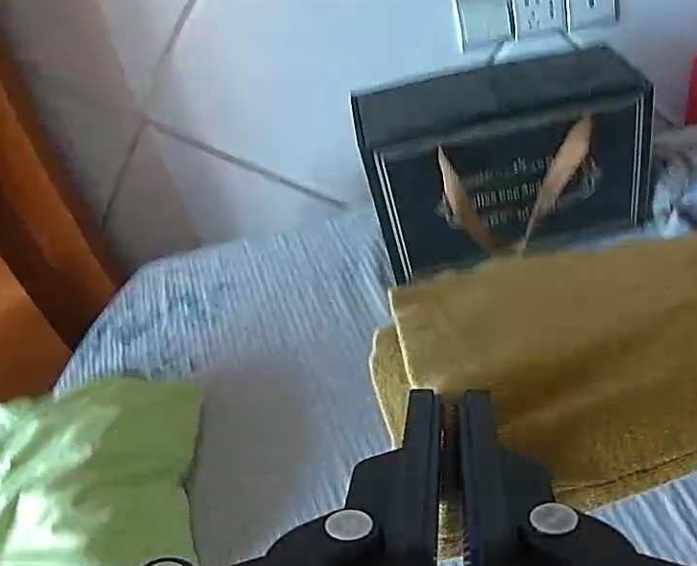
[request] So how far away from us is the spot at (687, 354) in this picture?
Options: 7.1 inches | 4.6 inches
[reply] 4.6 inches
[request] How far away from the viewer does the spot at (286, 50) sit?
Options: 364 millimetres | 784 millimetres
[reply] 784 millimetres
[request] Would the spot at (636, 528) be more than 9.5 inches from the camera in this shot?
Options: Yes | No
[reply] Yes
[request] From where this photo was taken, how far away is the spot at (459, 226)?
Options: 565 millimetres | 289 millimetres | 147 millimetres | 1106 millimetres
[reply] 565 millimetres
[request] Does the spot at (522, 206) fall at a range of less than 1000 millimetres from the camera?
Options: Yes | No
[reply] Yes
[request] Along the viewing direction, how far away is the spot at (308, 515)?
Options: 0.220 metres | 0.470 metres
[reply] 0.470 metres
